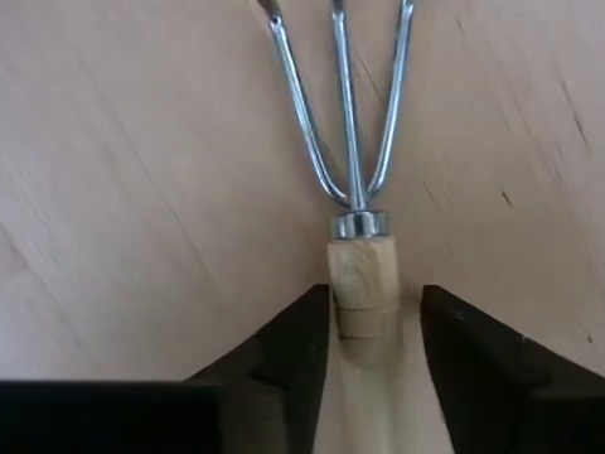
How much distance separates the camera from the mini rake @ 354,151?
4.0in
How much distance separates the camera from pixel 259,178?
4.5in
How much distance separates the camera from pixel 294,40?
4.2in
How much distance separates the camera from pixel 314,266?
4.5in
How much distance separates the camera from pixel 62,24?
4.5in
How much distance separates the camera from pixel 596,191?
3.9in
